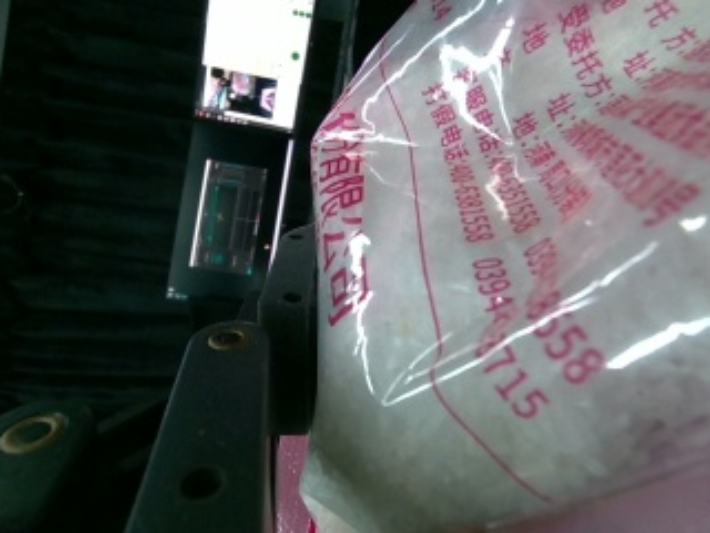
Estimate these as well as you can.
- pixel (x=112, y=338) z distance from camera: 2.0 metres.
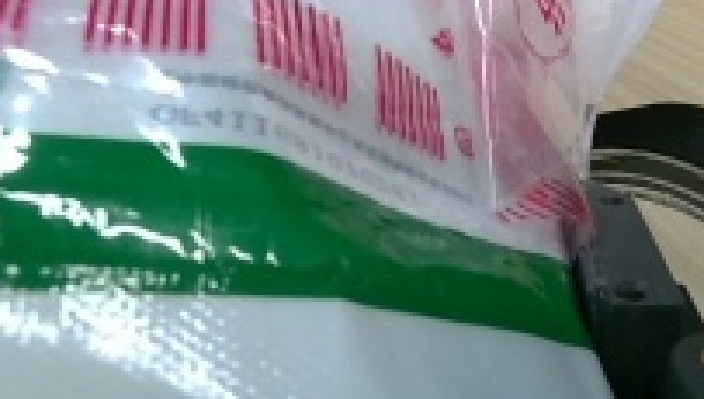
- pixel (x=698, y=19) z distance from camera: 0.3 metres.
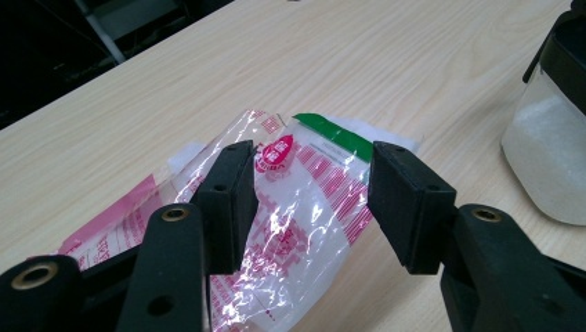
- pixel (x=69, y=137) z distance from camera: 0.3 metres.
